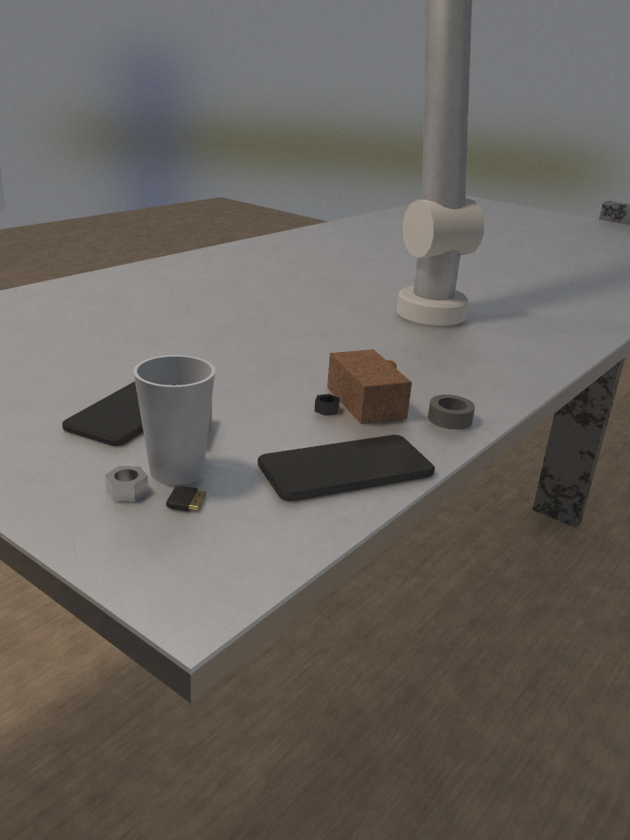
What depth would a depth sensor at the camera report for point column 193, row 369, in cm?
68.7
How far is the plug at column 185, row 499 located from point column 211, row 445, in cm?
11.2
Roughly how far is the cup at column 175, row 415 from the box at column 369, row 385 in the actual scene, in cm?
23.8
Estimate the camera's range to the plug at column 185, row 499. In cm, please.
64.8
Does the box at column 369, row 385 appear closer to the camera than the cup at column 175, row 415 in this picture?
no
How far back from the lens is point column 105, row 426, in cm?
75.5
Say how far point column 105, row 426 is from the nut at column 326, row 404. In cm, please.
23.5
From this vantage point, how far off is the nut at column 326, row 404, in cm?
82.1
